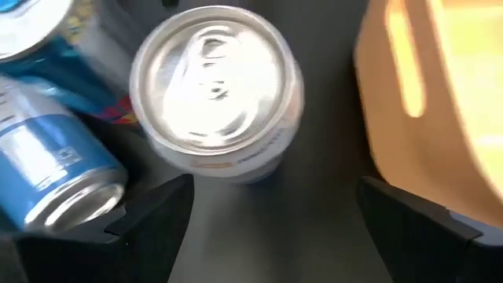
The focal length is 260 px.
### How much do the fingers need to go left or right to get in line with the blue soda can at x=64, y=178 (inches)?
4.8 inches left.

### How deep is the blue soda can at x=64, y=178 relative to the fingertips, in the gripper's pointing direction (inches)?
About 1.3 inches.

